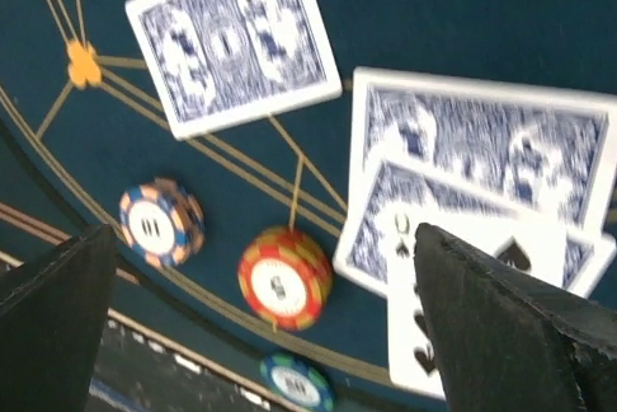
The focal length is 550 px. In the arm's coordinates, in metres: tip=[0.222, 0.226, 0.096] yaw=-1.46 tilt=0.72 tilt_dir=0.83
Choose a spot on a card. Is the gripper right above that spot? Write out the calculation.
Card: at (227, 23)
Spot straight below the gripper: (366, 184)
Error right in the image ≈ -0.060 m
Error up in the image ≈ 0.060 m
Image right, in the arm's axes = (cos(yaw), sin(yaw)) = (cos(-1.46), sin(-1.46)) = (0.111, -0.994)
Image up, in the arm's axes = (-sin(yaw), cos(yaw)) = (0.994, 0.111)
Move = error right × image right + error up × image up = -0.060 × (0.111, -0.994) + 0.060 × (0.994, 0.111) = (0.053, 0.066) m
Goal = tip + move = (0.222, 0.226) + (0.053, 0.066) = (0.275, 0.292) m
Length of the move = √(0.053² + 0.066²) = 0.085 m
Lined up (within 0.02 m)? 0.085 ≥ 0.02, so no
